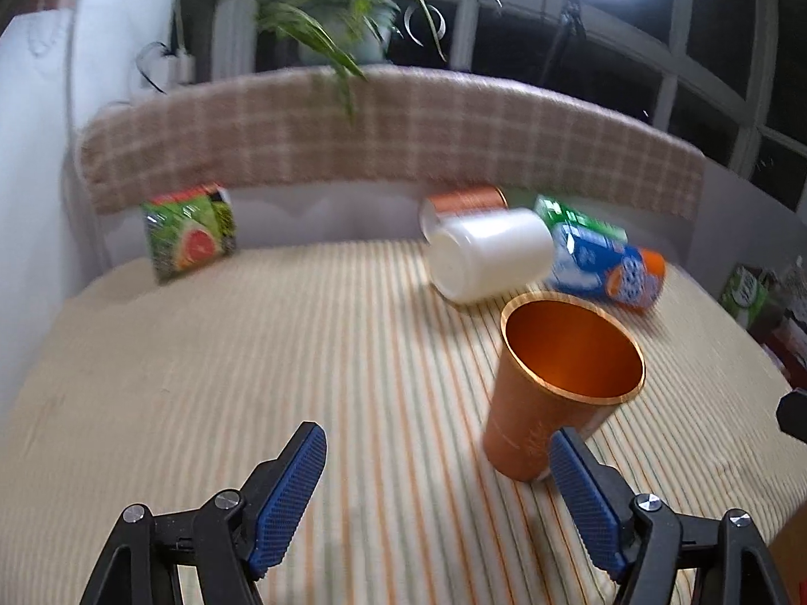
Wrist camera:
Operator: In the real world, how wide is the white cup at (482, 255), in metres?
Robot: 0.070 m
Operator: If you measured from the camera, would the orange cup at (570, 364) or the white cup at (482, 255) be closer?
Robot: The orange cup
